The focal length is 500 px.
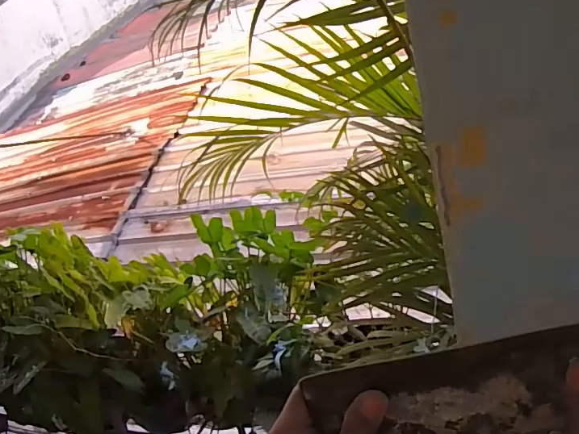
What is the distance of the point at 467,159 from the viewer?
18.3 cm

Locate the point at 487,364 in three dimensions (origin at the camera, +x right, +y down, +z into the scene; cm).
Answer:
(11.8, 9.1, 27.7)

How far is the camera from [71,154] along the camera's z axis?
5209mm

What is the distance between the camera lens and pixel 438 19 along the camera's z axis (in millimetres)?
145

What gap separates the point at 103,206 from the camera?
4.065m

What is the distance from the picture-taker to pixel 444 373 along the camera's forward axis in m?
0.287

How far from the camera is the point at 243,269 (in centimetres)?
112.2

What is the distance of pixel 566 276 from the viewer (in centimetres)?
22.2

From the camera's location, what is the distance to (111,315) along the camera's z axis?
1112mm

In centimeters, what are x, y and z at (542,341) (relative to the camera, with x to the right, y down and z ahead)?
(14.7, 7.4, 26.0)

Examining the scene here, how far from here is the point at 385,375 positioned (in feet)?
0.994
